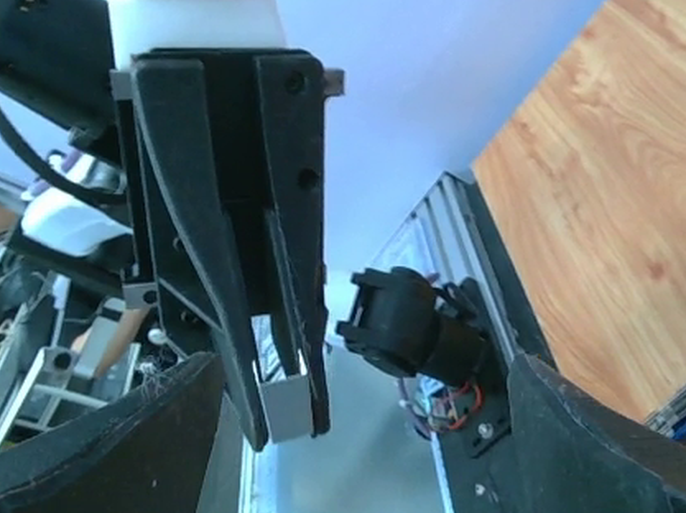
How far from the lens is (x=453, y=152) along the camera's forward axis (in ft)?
2.748

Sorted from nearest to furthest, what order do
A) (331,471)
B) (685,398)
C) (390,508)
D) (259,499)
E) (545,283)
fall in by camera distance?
(685,398)
(545,283)
(390,508)
(331,471)
(259,499)

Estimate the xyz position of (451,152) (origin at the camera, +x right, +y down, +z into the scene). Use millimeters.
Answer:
(143, -136, 837)

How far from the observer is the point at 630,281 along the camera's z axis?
497 millimetres

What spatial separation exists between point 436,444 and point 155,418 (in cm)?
56.0

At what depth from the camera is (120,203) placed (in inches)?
13.53

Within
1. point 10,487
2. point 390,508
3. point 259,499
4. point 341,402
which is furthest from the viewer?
point 259,499

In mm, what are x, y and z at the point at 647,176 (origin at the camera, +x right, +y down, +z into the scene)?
(261, -68, 531)

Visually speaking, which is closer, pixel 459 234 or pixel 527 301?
pixel 527 301

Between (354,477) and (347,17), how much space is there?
0.529 m

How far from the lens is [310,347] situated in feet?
0.665

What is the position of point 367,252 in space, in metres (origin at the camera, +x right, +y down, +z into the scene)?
(0.037, -0.005, 0.929)

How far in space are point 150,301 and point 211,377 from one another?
0.376ft

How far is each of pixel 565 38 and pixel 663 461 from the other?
758 mm

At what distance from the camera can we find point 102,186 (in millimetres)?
357

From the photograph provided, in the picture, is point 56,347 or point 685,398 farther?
point 56,347

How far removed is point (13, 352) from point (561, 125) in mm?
693

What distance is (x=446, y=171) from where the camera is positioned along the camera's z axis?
855 millimetres

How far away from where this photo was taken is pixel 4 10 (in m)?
0.258

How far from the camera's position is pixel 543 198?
2.126 feet

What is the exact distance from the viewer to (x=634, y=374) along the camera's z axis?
459 millimetres

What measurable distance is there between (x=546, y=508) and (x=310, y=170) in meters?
0.139

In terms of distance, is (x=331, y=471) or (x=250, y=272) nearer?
(x=250, y=272)
